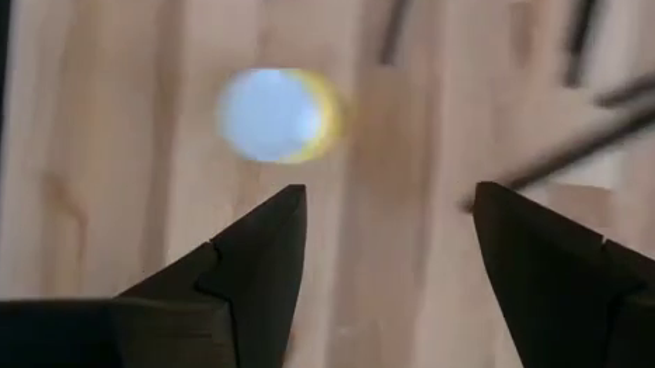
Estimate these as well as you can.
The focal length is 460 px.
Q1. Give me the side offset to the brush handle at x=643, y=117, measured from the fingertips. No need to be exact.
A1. right by 0.13 meters

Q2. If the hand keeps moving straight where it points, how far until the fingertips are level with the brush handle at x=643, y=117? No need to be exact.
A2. approx. 0.11 meters

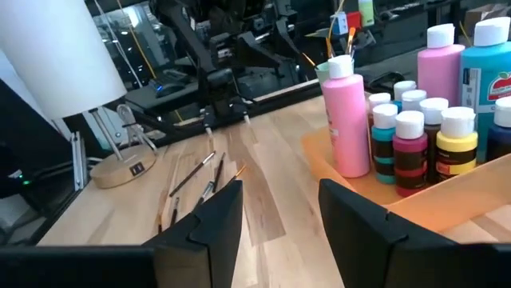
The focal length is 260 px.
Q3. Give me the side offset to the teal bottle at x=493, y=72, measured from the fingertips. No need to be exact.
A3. right by 0.24 meters

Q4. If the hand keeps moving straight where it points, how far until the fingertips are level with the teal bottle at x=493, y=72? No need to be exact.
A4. approx. 0.18 meters

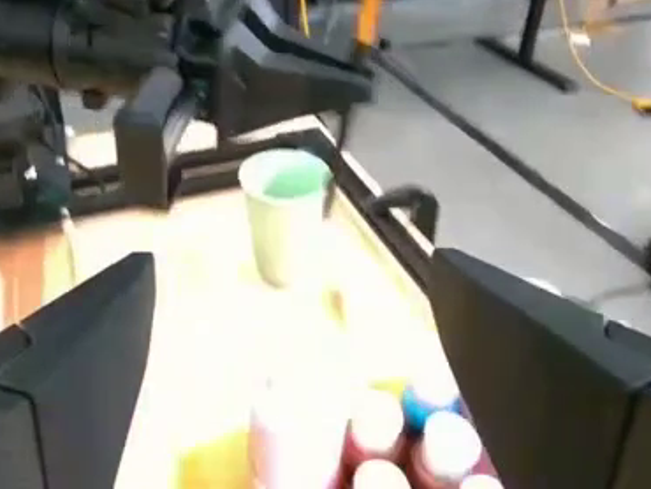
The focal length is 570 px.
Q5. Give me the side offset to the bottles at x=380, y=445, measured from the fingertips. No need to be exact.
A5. right by 0.06 meters

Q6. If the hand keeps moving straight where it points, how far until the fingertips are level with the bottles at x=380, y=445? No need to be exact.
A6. approx. 0.14 meters

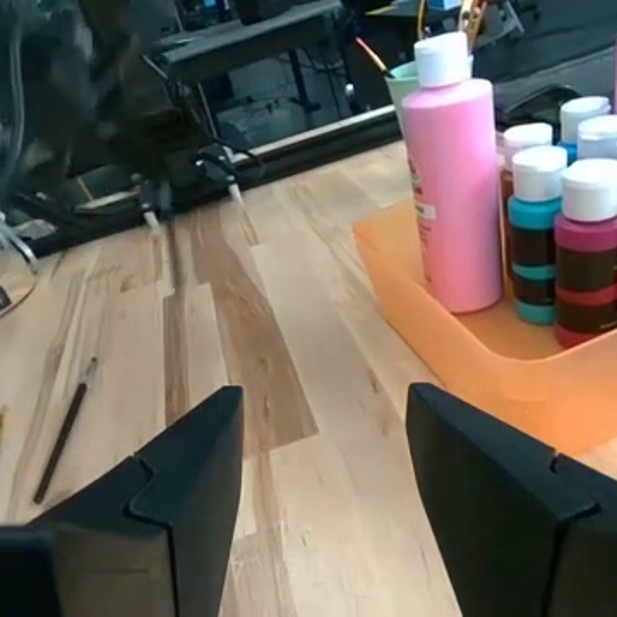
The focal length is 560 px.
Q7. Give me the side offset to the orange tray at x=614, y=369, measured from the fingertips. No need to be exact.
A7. right by 0.12 meters

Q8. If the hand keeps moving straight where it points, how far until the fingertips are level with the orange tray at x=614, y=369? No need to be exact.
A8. approx. 0.11 meters

